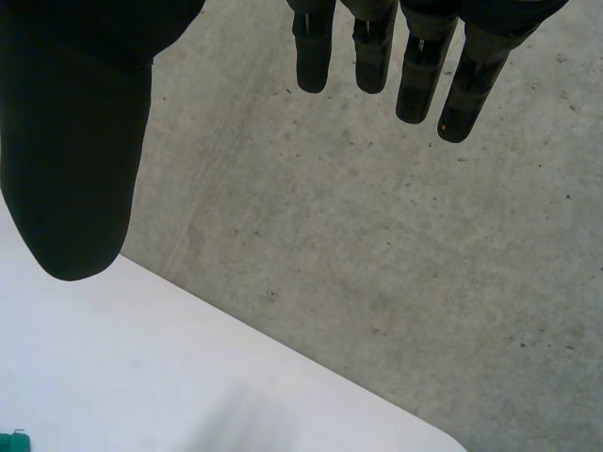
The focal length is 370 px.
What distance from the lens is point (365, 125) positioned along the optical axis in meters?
0.649

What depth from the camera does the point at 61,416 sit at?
1.190 ft

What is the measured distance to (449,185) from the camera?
2.084 feet

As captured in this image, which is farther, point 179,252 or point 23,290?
point 179,252

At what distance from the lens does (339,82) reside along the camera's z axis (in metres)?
0.648

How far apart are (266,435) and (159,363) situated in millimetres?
168

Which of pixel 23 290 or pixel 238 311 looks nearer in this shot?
pixel 23 290

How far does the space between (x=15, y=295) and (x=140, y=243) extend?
0.266 m

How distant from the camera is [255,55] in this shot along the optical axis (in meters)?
0.667

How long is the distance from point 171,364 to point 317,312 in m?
0.287

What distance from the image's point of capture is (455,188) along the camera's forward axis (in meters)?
0.634

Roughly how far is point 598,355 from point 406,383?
0.323 metres

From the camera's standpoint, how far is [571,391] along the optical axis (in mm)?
635

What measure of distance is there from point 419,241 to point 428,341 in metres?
0.183

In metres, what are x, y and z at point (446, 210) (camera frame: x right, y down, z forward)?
(0.255, -0.022, 0.640)

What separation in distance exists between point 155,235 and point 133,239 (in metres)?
0.051

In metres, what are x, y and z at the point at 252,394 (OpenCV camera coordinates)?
(-0.066, 0.245, 0.529)

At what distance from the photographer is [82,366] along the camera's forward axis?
427mm

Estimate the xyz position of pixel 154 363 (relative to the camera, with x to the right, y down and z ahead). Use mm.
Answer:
(-190, 186, 489)

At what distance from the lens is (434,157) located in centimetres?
63.5
